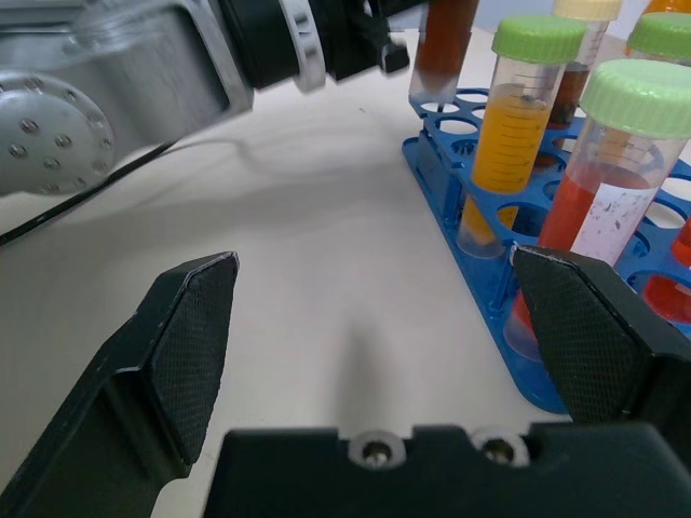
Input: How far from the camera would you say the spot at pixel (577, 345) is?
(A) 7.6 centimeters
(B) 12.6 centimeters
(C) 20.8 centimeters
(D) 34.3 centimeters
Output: A
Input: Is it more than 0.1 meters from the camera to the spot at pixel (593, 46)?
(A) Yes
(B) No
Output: A
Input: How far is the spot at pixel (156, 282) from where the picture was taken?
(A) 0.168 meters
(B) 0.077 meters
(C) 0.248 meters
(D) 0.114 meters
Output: B
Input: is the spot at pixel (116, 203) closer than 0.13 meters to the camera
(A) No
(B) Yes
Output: A
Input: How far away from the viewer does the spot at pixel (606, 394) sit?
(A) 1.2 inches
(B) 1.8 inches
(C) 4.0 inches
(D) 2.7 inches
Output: D
